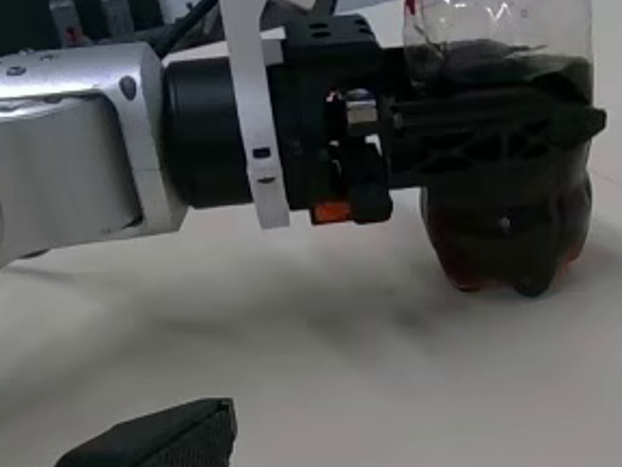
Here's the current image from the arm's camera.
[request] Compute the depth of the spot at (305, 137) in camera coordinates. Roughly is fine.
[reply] approximately 279 millimetres
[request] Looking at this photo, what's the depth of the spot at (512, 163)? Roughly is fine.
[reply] approximately 284 millimetres
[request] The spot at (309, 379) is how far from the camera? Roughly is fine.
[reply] approximately 291 millimetres
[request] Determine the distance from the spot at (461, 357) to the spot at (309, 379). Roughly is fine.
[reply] approximately 52 millimetres
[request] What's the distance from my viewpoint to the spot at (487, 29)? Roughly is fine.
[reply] approximately 278 millimetres
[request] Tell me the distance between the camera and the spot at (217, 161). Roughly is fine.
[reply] approximately 289 millimetres
